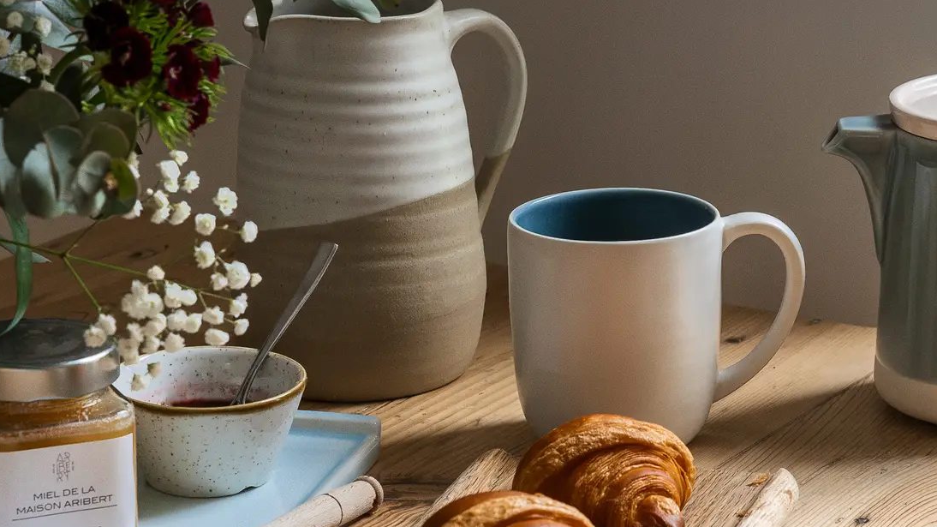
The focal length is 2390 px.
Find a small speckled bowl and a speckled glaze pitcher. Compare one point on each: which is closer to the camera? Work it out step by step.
Small speckled bowl: at (212, 428), depth ~ 98.0 cm
Speckled glaze pitcher: at (372, 189), depth ~ 108.9 cm
Depths: 98.0 < 108.9
Closer to the camera: small speckled bowl
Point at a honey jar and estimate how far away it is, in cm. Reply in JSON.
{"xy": [35, 447], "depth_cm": 90.0}
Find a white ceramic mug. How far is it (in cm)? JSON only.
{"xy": [632, 306], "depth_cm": 101.8}
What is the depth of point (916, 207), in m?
1.050
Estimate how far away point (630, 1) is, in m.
1.310
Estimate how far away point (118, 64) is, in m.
0.838
